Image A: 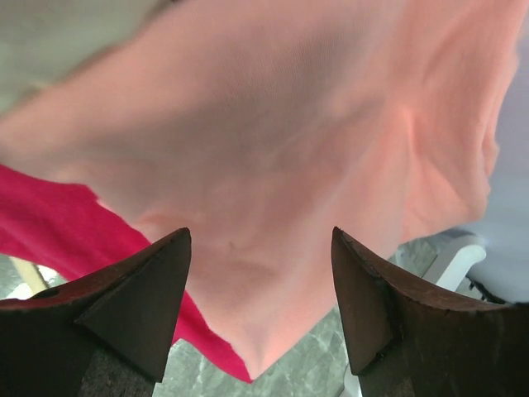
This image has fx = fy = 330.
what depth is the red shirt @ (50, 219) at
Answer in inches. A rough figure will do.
about 6 inches
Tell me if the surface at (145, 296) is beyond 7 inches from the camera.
no
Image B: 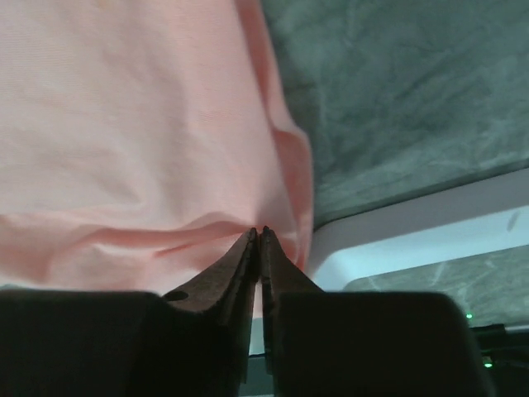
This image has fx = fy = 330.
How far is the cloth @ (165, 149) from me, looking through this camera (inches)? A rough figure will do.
about 5 inches
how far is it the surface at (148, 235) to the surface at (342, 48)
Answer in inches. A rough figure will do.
about 5 inches
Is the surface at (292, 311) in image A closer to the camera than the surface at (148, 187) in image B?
no
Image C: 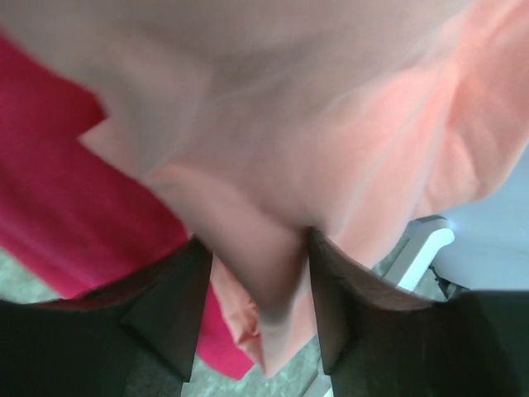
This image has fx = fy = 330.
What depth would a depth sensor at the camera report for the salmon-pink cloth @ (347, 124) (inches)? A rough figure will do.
about 5 inches
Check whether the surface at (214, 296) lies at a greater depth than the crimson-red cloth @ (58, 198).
yes
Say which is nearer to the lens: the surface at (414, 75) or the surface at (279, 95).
the surface at (279, 95)
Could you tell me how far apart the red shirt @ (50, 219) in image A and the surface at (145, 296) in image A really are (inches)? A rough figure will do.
about 3 inches
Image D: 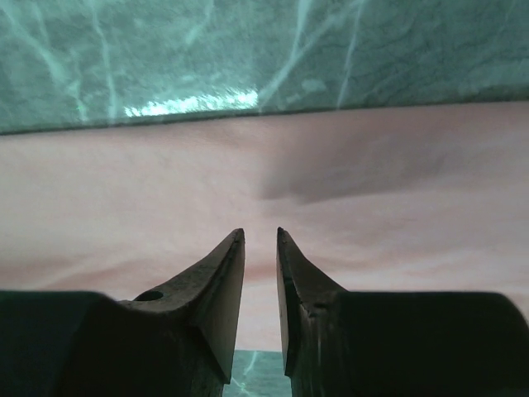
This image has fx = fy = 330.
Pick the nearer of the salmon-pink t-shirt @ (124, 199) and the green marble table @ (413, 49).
the green marble table
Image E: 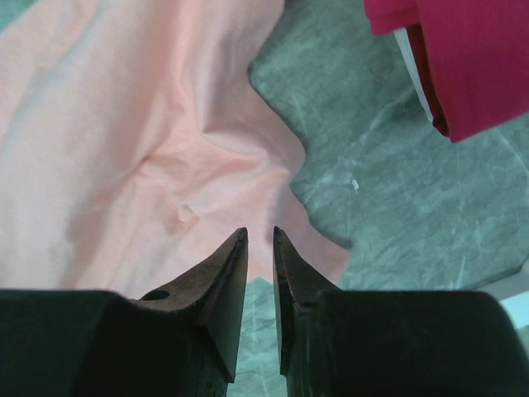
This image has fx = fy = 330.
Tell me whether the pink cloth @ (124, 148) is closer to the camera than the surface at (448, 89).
no
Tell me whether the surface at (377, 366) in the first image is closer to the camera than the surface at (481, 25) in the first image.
yes
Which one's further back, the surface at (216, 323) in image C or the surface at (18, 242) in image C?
the surface at (216, 323) in image C
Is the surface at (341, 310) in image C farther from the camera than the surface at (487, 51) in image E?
no
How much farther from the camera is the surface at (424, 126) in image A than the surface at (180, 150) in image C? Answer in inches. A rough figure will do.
3 inches
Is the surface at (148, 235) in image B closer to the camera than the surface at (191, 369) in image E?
no
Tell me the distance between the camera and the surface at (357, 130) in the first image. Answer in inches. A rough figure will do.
about 7 inches
